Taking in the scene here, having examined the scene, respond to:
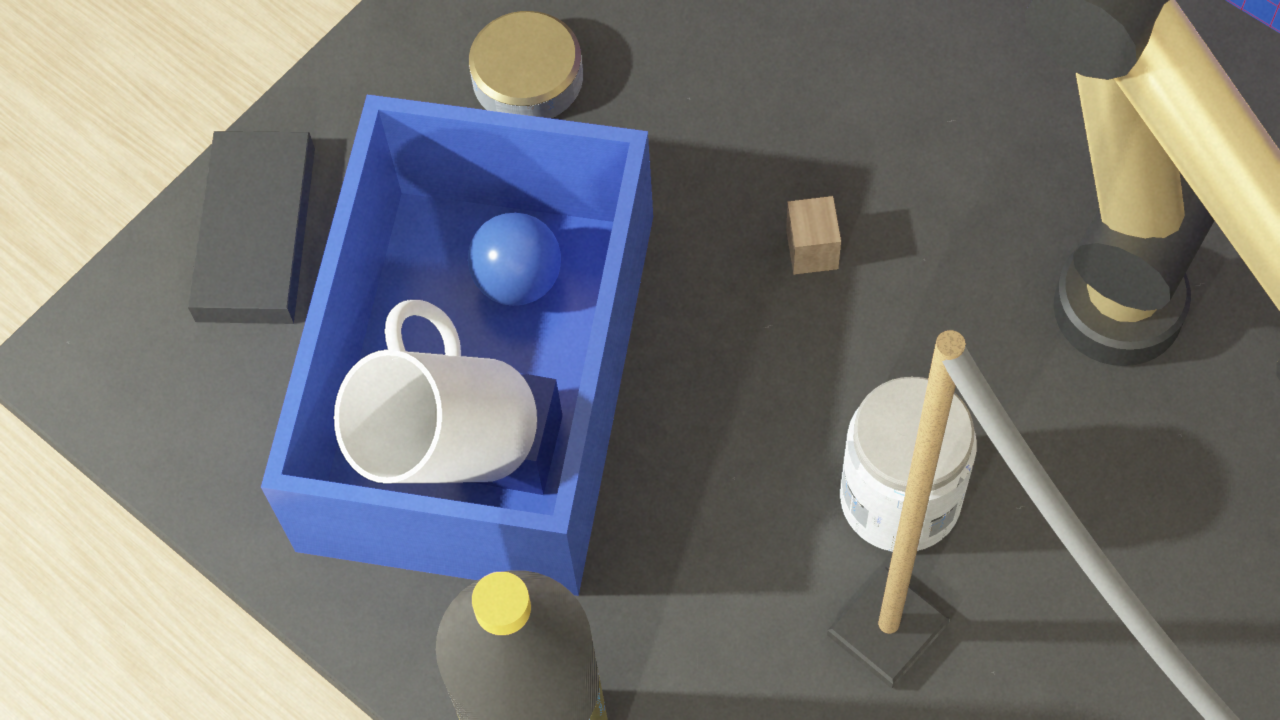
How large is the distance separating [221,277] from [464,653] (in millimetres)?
482

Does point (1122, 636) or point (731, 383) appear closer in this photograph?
point (1122, 636)

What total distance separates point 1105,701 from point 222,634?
3.973 ft

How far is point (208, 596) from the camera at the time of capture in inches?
92.35

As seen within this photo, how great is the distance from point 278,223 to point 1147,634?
735 millimetres

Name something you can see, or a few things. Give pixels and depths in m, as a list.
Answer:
- ball (514, 259): 1.479 m
- block (813, 235): 1.504 m

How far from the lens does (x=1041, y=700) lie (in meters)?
1.396

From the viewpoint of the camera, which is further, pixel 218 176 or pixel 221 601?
pixel 221 601

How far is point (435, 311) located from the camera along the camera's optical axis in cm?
137.3

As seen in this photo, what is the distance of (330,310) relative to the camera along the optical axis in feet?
4.658

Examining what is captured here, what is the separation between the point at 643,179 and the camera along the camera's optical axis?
147.0 cm

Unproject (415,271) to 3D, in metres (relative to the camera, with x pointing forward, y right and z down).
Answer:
(1.548, -0.165, -0.065)

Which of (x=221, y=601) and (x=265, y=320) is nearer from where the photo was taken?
(x=265, y=320)

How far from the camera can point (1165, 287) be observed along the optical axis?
1.380m

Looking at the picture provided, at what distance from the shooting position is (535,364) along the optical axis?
4.961 feet

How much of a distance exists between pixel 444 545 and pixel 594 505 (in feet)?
0.390

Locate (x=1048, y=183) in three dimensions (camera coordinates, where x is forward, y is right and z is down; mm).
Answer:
(1563, 303, -131)

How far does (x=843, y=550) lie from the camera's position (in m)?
1.446
